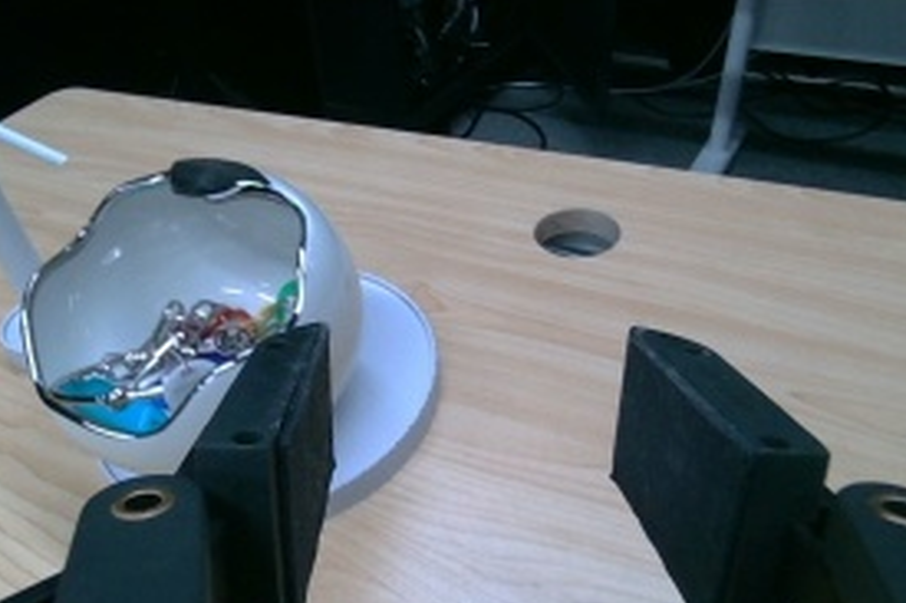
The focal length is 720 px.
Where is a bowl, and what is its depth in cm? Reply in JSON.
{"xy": [205, 265], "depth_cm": 33.4}
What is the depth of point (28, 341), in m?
0.283
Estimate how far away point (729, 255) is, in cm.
39.3
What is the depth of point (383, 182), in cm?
49.0
